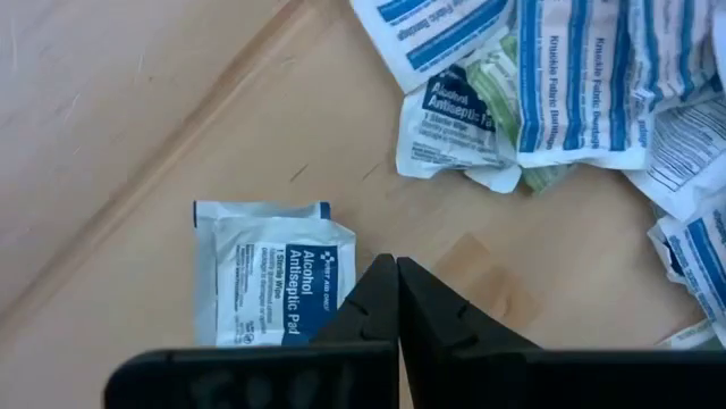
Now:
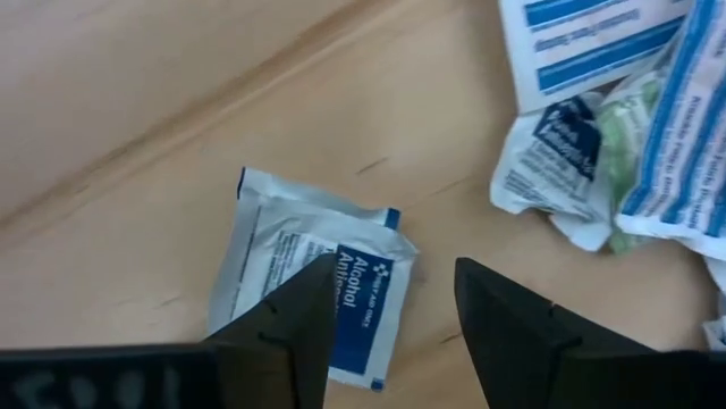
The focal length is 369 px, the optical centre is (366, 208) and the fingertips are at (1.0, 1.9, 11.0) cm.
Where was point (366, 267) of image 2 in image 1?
[314, 258]
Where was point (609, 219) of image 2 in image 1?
[516, 161]
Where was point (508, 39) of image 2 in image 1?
[372, 37]
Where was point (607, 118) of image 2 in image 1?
[476, 76]
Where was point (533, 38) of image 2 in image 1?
[395, 30]
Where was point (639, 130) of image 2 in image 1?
[509, 78]
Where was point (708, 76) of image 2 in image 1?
[557, 16]
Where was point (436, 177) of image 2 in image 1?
[356, 166]
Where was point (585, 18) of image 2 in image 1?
[439, 1]
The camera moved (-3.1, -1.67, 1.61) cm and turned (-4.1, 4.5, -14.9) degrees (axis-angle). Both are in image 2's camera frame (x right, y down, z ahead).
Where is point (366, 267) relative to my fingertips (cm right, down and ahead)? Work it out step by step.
Same point in image 1: (314, 258)
Lens distortion: small
Without the rotation = (314, 258) rotated by (4.1, -4.5, 14.9) degrees = (277, 213)
Parallax in x = 277 - 366 = -89 px
Pixels from centre = 277 - 366 = -89 px
Depth = (focal length × move right - pixels from centre × move ahead) / parallax = (369 × (-3.1) - (-89) × 1.61) / (-89) = (-1143.9 - (-143.29)) / (-89) = -1000.61 / (-89) = 11.2 cm
Right of the camera = (x - centre x) × depth / focal length = (366 - 366) × 11.2 / 369 = 0.0 cm
Down from the camera = (y - centre y) × depth / focal length = (267 - 208) × 11.2 / 369 = 1.8 cm
Offset = (right, down, depth) - fingertips = (0.0, 1.8, 11.2) - (1.0, 1.9, 11.0) = (-1.0, -0.1, 0.2) cm
Would the fingertips close on that exact spot? yes
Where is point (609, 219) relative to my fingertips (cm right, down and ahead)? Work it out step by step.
Same point in image 1: (516, 161)
Lens distortion: small
Without the rotation = (516, 161) rotated by (4.1, -4.5, 14.9) degrees = (495, 172)
Parallax in x = 495 - 609 = -114 px
Pixels from centre = 495 - 366 = 129 px
Depth = (focal length × move right - pixels from centre × move ahead) / parallax = (369 × (-3.1) - 129 × 1.61) / (-114) = (-1143.9 - 207.69) / (-114) = -1351.59 / (-114) = 11.9 cm
Right of the camera = (x - centre x) × depth / focal length = (609 - 366) × 11.9 / 369 = 7.8 cm
Down from the camera = (y - centre y) × depth / focal length = (219 - 208) × 11.9 / 369 = 0.4 cm
Offset = (right, down, depth) - fingertips = (7.8, 0.4, 11.9) - (1.0, 1.9, 11.0) = (6.8, -1.5, 0.9) cm
Would the fingertips close on that exact spot? no
